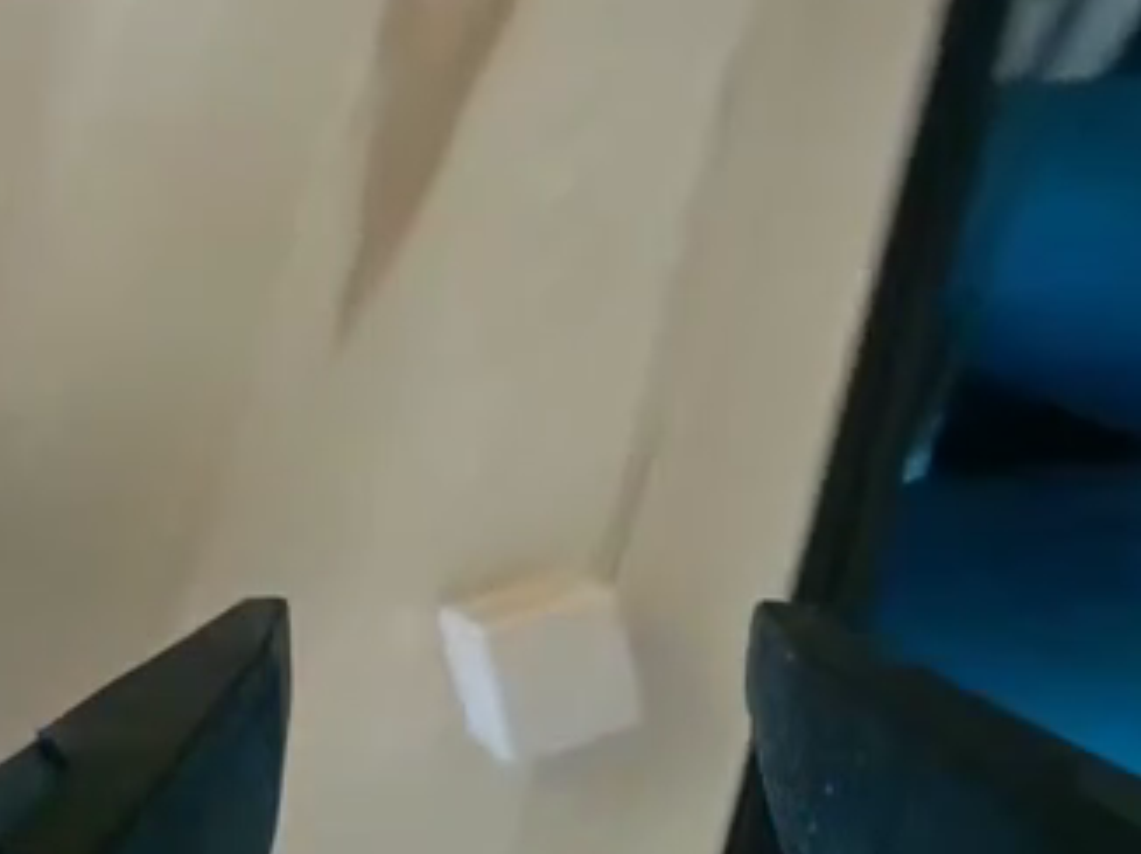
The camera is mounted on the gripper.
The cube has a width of 4cm.
